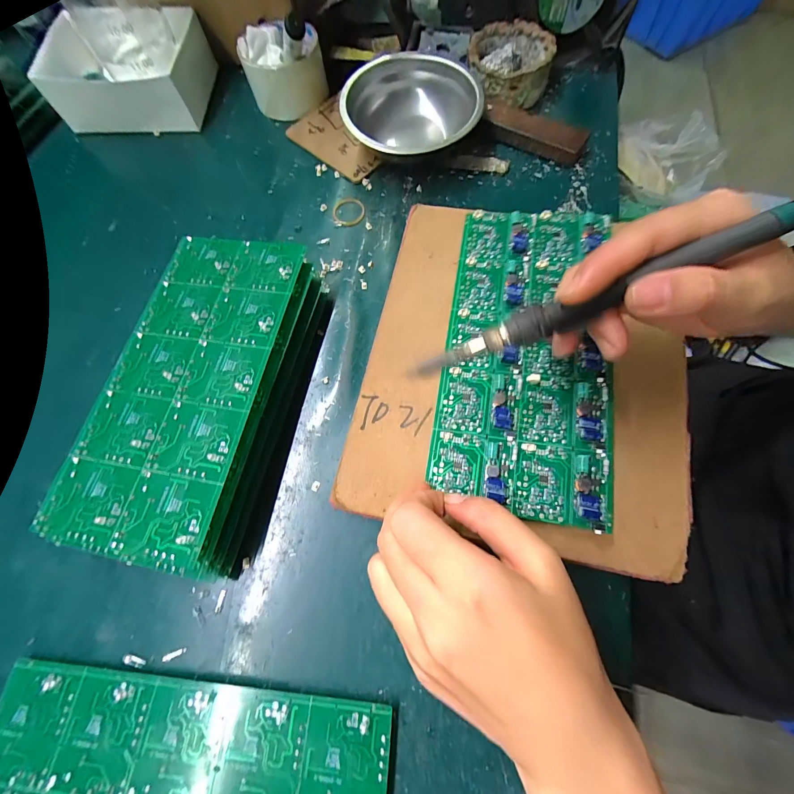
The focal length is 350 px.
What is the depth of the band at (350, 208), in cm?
32.8
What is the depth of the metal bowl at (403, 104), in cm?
33.1
